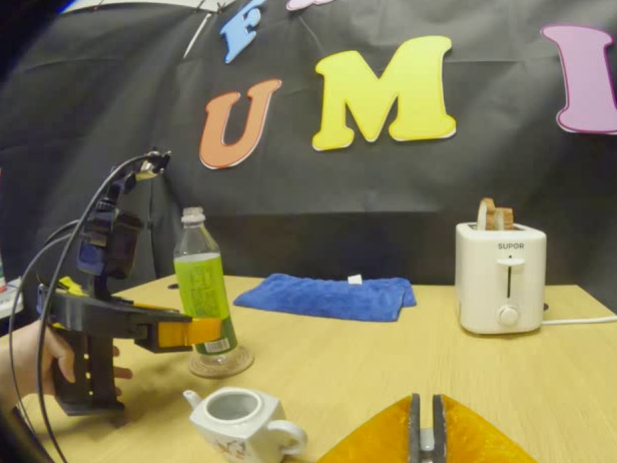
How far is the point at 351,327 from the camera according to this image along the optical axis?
0.497 meters

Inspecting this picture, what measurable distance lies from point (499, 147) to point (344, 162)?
1.183 ft

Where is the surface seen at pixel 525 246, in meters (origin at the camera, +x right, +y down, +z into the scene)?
(0.278, 0.013, 0.362)

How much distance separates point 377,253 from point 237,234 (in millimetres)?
453

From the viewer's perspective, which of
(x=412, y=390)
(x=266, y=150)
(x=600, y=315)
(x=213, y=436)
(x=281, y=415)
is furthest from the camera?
(x=266, y=150)

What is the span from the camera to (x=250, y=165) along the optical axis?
3.168 ft

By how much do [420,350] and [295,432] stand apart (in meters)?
0.256

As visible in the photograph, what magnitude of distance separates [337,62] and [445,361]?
2.780 ft

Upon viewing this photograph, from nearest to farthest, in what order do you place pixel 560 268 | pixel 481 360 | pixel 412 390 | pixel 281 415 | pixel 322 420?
pixel 281 415
pixel 322 420
pixel 412 390
pixel 481 360
pixel 560 268

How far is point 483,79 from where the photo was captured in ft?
1.878

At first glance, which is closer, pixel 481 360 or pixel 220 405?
pixel 220 405

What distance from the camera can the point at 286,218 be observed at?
0.884 m

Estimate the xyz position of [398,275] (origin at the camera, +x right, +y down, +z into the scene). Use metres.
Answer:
(0.208, 0.113, 0.741)

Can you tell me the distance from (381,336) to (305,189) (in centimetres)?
51.0

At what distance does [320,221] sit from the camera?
830 mm

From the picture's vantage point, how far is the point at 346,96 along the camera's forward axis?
2.565 feet

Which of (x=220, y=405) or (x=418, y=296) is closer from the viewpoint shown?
(x=220, y=405)

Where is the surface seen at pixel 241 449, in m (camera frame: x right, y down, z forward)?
(-0.061, 0.156, 0.174)

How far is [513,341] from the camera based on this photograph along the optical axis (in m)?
0.352

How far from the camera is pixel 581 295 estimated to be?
469 mm

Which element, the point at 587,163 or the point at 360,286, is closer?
the point at 587,163

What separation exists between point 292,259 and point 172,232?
1.942 feet

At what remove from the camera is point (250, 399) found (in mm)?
212
